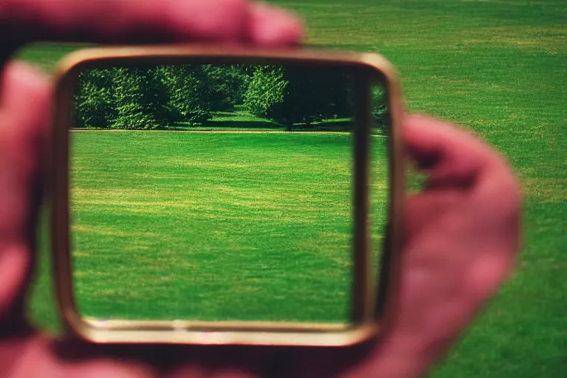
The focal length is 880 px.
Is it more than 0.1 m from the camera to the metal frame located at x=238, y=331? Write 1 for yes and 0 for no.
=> 1
